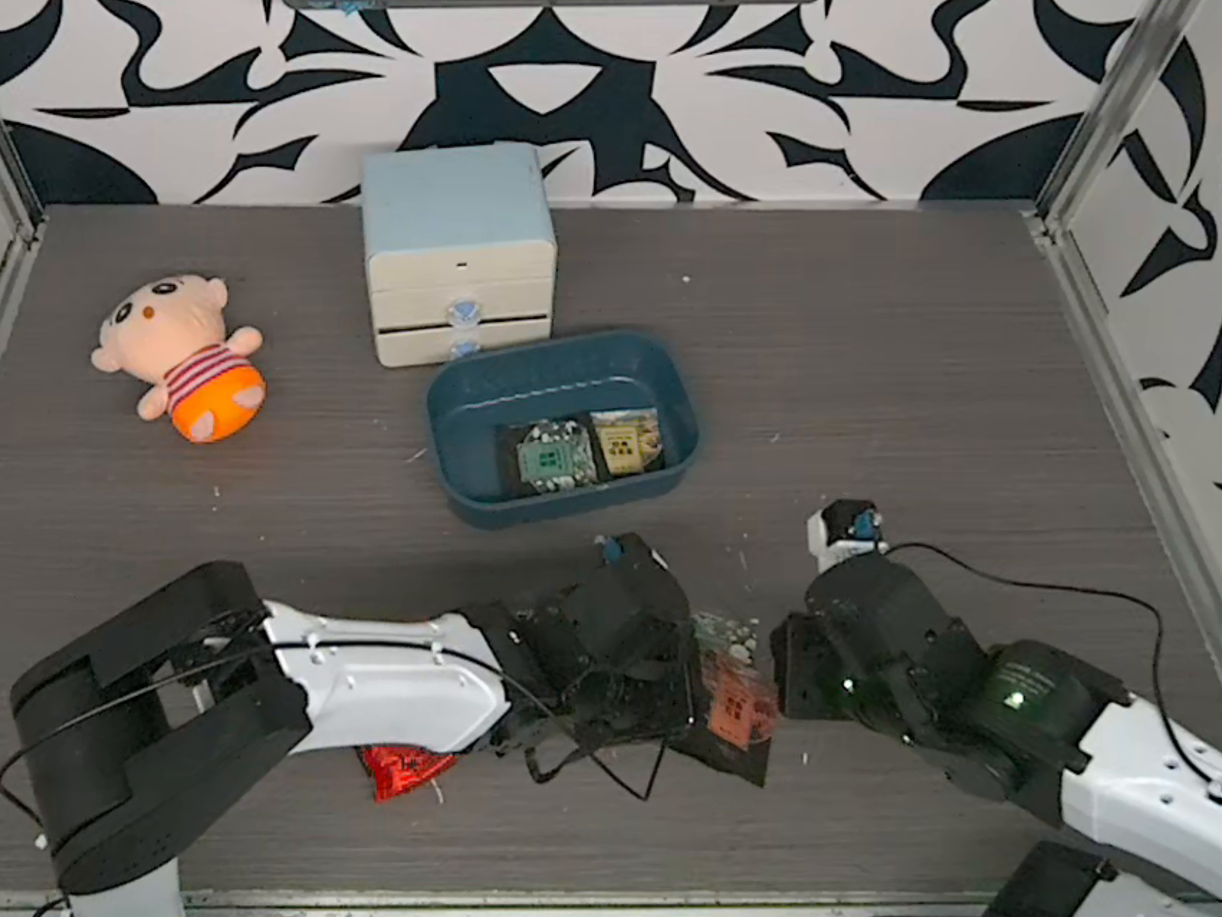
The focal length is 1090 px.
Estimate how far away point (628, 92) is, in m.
1.154
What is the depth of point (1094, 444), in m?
1.048
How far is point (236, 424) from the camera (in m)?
0.997
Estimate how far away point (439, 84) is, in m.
1.138
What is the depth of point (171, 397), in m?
1.003
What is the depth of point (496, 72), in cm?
113.8
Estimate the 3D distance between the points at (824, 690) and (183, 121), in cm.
85.1
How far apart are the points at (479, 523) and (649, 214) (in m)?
0.466
